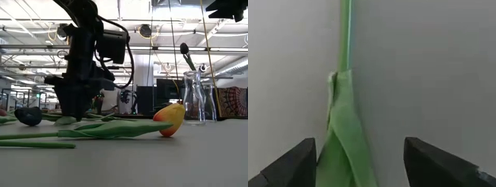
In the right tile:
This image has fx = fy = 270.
what depth is the point at 249,114 at
Reply in plain English.
Depth: 4.3 in.
Roughly how far is the point at 494,17 from the point at 250,93 in the actual scene? Reply in plain English.
About 3.8 in apart.
Along the viewing direction, how far away is the tulip stem at 348,14? Reply in plain English.
3.9 in.
